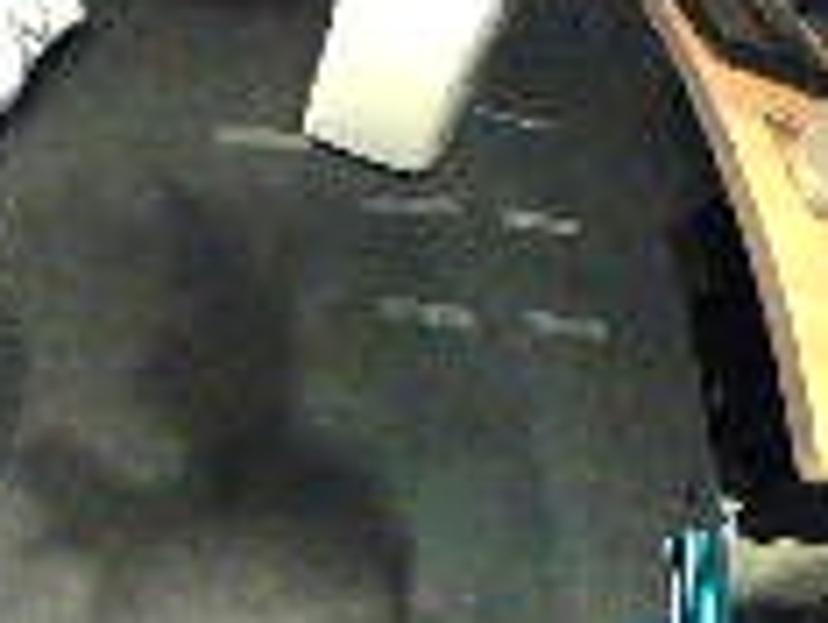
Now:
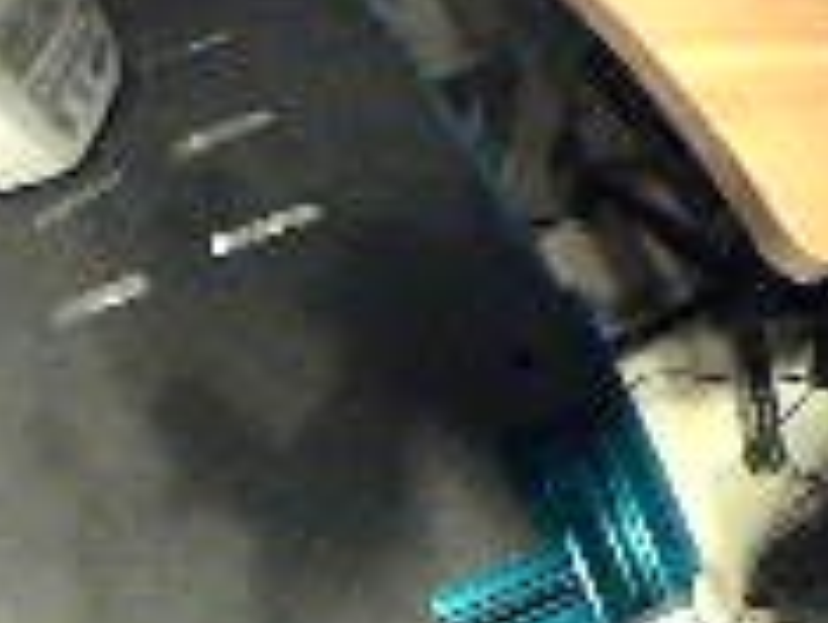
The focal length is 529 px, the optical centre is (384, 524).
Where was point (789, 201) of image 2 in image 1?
[827, 428]
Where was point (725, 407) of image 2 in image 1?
hidden
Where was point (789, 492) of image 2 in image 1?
hidden
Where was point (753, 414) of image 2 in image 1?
hidden
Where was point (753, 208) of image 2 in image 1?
[805, 426]
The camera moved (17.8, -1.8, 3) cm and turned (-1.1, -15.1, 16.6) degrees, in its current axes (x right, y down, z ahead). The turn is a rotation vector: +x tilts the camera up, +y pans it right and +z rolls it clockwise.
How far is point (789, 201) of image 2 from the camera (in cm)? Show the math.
Match in image 1: (827, 428)
Lens distortion: too large to triangulate
Depth by eye: about 21.5 cm
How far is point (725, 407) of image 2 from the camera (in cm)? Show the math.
Match in image 1: hidden, so can't triangulate
Depth by eye: about 103.3 cm
